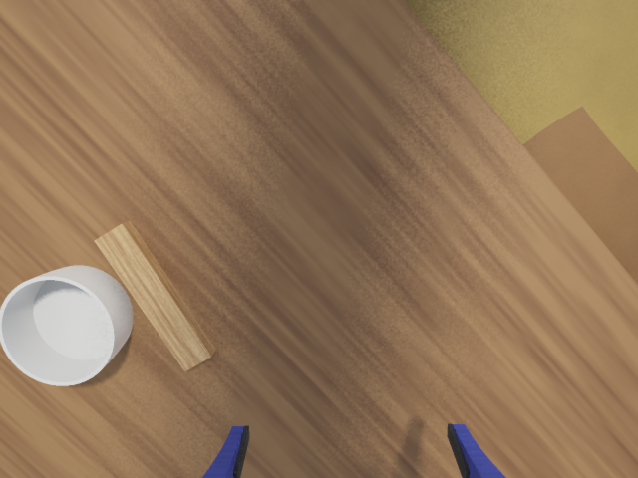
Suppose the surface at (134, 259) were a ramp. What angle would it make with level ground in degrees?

0°

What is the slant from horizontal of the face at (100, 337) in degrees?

0°

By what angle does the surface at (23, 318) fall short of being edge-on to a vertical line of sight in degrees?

3°

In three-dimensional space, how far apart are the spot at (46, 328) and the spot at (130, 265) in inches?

1.9 inches

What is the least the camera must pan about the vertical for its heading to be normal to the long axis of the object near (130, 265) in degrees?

59°

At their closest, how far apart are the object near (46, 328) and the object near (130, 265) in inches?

0.2 inches

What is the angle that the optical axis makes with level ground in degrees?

79°

